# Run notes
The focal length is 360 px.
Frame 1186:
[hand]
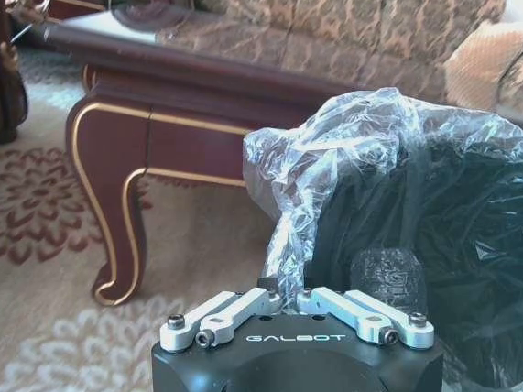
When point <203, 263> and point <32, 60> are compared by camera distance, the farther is point <32, 60>.
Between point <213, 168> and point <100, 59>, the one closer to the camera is point <100, 59>.
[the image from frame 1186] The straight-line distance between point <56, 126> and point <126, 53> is 106 centimeters.
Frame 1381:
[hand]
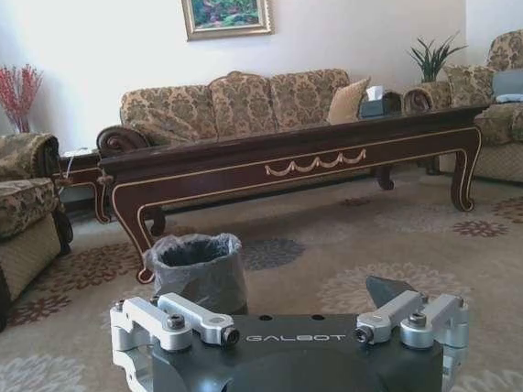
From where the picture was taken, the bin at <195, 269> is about 80 centimeters away.
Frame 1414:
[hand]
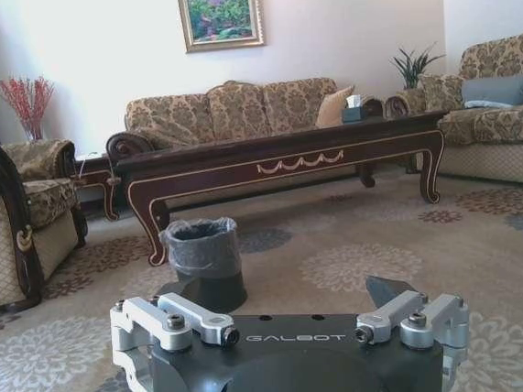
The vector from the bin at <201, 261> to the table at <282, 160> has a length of 77 centimeters.
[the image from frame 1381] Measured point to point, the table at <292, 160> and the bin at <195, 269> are 75 centimeters apart.
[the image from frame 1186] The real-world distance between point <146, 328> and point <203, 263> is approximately 22 centimeters.
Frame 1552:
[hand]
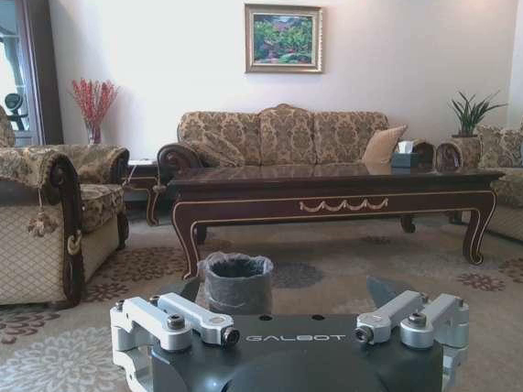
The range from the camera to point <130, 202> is 340 centimeters.
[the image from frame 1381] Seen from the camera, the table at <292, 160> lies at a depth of 143 centimeters.
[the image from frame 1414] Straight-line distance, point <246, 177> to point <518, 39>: 215 centimeters.
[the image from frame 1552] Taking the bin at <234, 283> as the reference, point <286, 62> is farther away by 243 centimeters.
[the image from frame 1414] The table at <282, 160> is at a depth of 168 centimeters.
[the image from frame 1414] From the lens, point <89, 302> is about 133 centimeters away.
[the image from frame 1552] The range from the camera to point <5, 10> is 282 centimeters.
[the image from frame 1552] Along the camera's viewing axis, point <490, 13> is 367 centimeters out.
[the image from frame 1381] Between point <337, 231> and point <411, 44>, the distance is 281 centimeters.
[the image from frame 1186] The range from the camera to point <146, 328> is 66 centimeters.
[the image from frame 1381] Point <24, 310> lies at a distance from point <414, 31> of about 388 centimeters.
